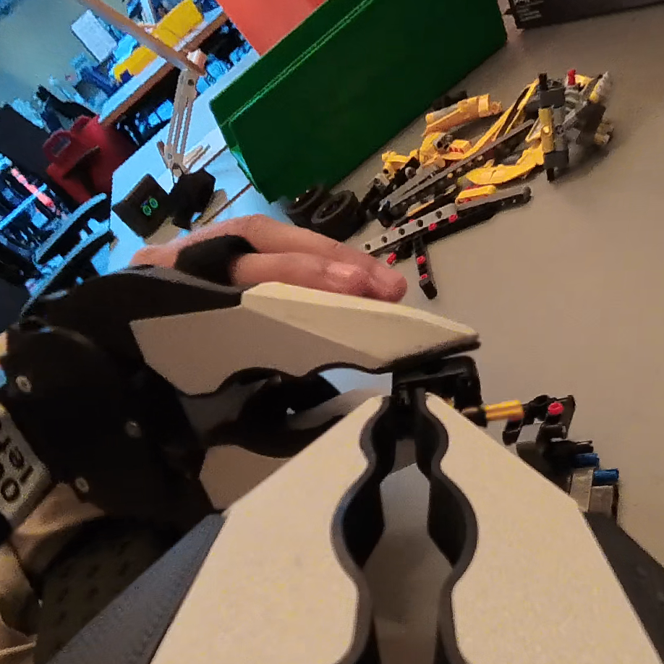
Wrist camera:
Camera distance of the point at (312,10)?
Estimated at 0.814 m.
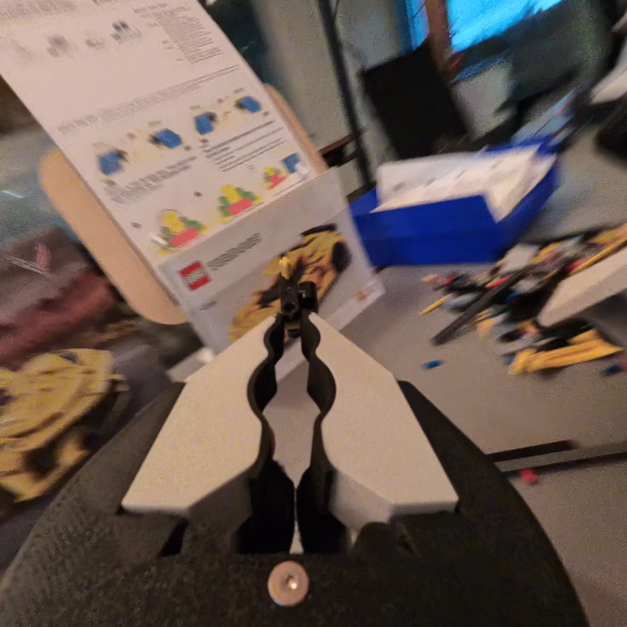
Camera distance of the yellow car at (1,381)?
Estimated at 0.307 m.
